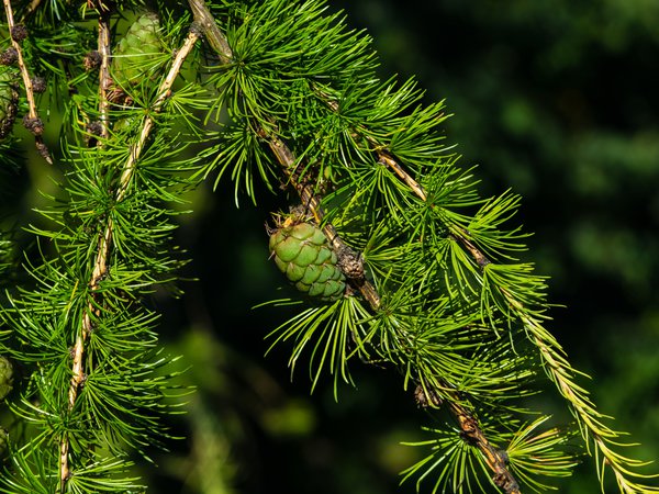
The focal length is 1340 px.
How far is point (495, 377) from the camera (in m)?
0.42
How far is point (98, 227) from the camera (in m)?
0.40
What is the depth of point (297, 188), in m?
0.41
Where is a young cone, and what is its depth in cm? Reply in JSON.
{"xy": [308, 259], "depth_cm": 39.8}
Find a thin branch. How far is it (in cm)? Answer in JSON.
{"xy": [370, 290], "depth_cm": 41.2}
